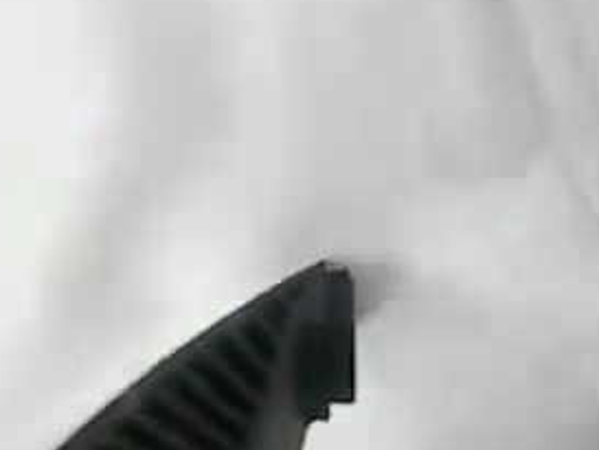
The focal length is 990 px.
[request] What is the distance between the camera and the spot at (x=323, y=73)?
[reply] 12.5cm
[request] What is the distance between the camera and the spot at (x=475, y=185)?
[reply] 12.9cm
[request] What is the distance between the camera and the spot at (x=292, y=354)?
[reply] 11.6cm
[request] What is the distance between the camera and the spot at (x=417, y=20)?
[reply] 12.0cm
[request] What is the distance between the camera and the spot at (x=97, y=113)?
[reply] 13.3cm
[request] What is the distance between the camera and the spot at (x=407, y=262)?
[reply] 13.5cm
